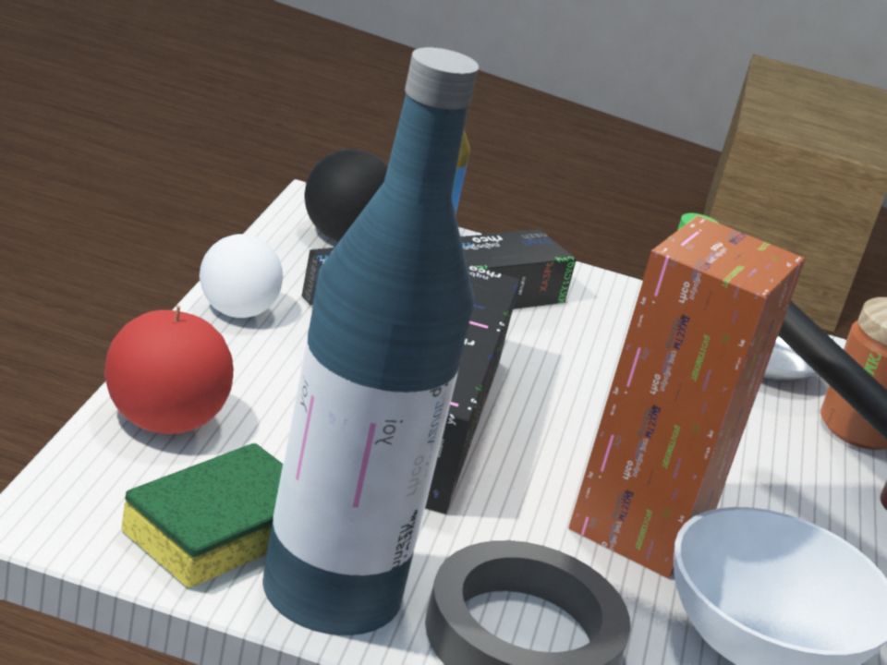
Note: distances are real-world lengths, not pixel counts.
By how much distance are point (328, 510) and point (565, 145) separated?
3.137 m

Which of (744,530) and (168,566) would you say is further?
(744,530)

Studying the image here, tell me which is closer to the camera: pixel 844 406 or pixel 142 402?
pixel 142 402

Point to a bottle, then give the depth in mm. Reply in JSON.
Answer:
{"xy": [377, 376], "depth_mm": 710}

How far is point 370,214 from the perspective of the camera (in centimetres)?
70.2

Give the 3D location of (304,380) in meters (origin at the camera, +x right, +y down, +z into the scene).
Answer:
(-0.068, 0.024, 0.739)

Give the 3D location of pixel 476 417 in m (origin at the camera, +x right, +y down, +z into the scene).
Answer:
(0.020, 0.053, 0.941)

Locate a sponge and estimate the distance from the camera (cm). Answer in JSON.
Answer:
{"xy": [207, 513], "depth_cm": 80.7}

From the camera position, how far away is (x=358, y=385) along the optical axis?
28.11 inches

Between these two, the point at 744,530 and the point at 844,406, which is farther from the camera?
the point at 844,406

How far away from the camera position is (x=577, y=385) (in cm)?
106.4

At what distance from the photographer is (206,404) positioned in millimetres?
885

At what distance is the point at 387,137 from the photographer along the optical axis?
142.56 inches

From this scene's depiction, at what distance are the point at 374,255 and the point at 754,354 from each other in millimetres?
249

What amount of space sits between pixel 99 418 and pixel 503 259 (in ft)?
1.133

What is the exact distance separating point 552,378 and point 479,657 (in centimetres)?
33.5

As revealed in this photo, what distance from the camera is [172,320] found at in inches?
35.00

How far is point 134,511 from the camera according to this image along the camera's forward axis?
2.653 ft

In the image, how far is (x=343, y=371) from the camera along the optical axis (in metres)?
0.714
